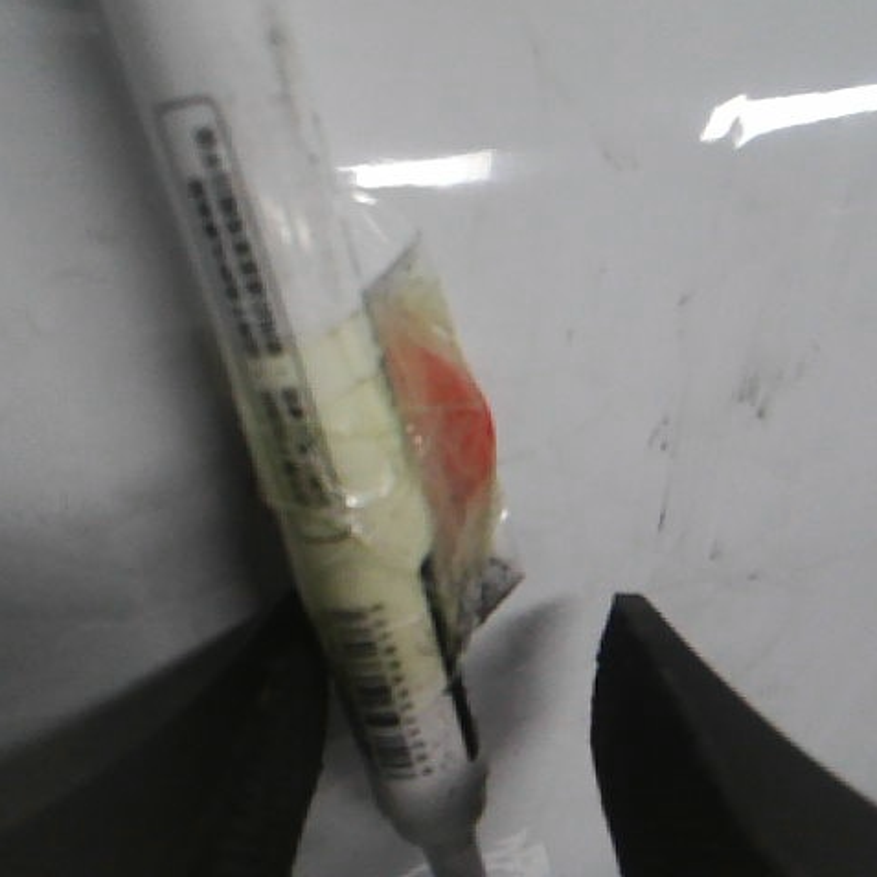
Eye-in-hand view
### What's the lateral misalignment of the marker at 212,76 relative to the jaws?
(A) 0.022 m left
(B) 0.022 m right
(A) 0.022 m left

